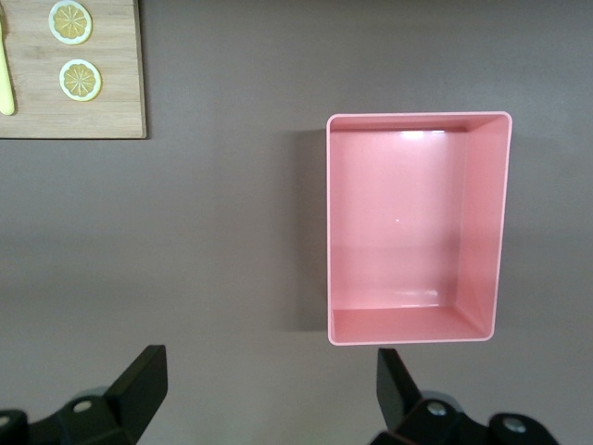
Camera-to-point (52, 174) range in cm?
About 56.4 cm
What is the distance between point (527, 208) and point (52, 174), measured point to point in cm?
About 76.8 cm
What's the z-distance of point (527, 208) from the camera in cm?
About 58.3 cm
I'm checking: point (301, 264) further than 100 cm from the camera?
Nope
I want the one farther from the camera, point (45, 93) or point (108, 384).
Point (108, 384)
